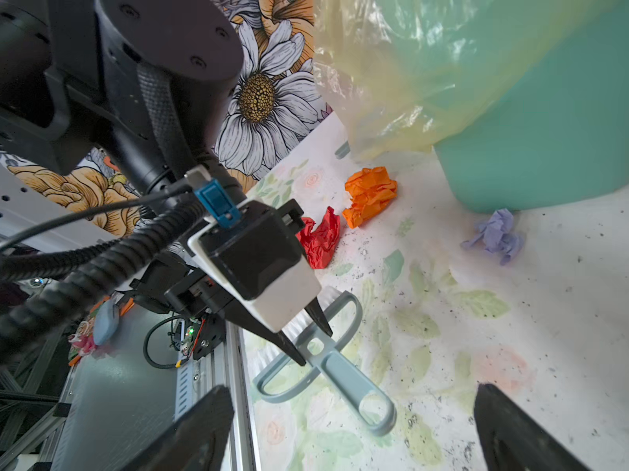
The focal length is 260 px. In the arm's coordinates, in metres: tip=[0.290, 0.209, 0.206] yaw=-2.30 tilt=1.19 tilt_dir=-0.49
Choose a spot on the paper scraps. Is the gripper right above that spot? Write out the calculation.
Paper scraps: pixel (371, 195)
Where the gripper would land: (462, 438)
Error right in the picture ~ -0.060 m
Error up in the picture ~ 0.300 m
Picture right, in the arm's axes = (cos(yaw), sin(yaw)) = (cos(-2.30), sin(-2.30)) = (-0.666, -0.746)
Picture up, in the arm's axes = (-sin(yaw), cos(yaw)) = (0.746, -0.666)
Move = error right * picture right + error up * picture up = -0.060 * (-0.666, -0.746) + 0.300 * (0.746, -0.666) = (0.264, -0.155) m
New position = tip + move = (0.290, 0.209) + (0.264, -0.155) = (0.554, 0.054) m
Distance to move = sqrt(0.264**2 + (-0.155)**2) = 0.306 m
Lined up (within 0.02 m)? 0.306 >= 0.02, so no
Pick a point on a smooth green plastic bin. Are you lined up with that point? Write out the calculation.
Smooth green plastic bin: pixel (575, 142)
Where the gripper would land: (462, 438)
Error right in the picture ~ 0.152 m
Error up in the picture ~ 0.178 m
Picture right, in the arm's axes = (cos(yaw), sin(yaw)) = (cos(-2.30), sin(-2.30)) = (-0.666, -0.746)
Picture up, in the arm's axes = (-sin(yaw), cos(yaw)) = (0.746, -0.666)
Move = error right * picture right + error up * picture up = 0.152 * (-0.666, -0.746) + 0.178 * (0.746, -0.666) = (0.032, -0.232) m
New position = tip + move = (0.290, 0.209) + (0.032, -0.232) = (0.322, -0.023) m
Distance to move = sqrt(0.032**2 + (-0.232)**2) = 0.234 m
Lined up (within 0.02 m)? 0.234 >= 0.02, so no
